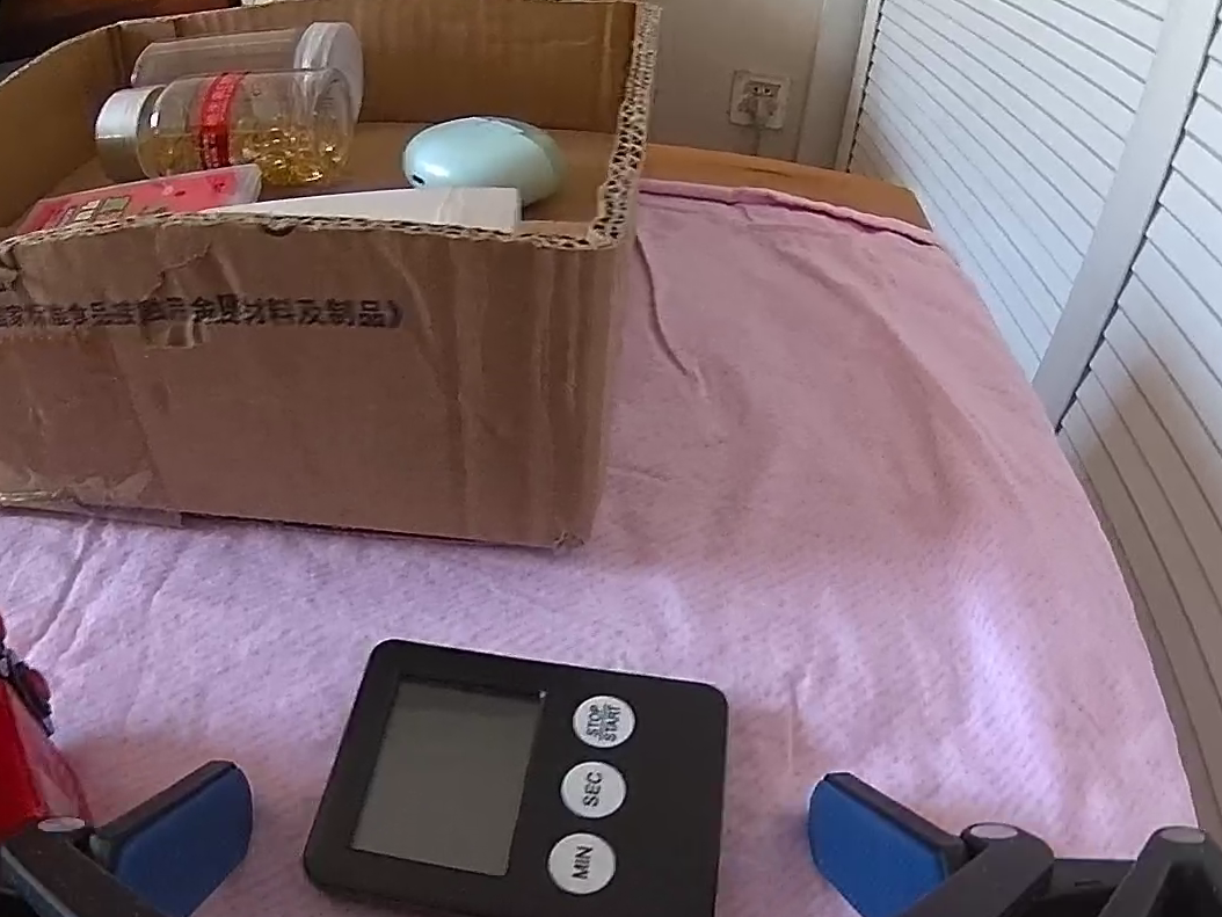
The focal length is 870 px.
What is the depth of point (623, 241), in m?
0.141
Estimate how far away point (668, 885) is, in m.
0.134
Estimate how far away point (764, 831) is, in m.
0.148
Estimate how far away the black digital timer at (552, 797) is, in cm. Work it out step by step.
Real size ~ 6.9 cm
Edge pixels: (333, 766), (721, 821)
Size in pixels = sqrt((721 - 333)**2 + (821 - 766)**2) = 392 px
Depth = focal length * real size / size in pixels = 870 * 6.9 / 392 = 15.3 cm
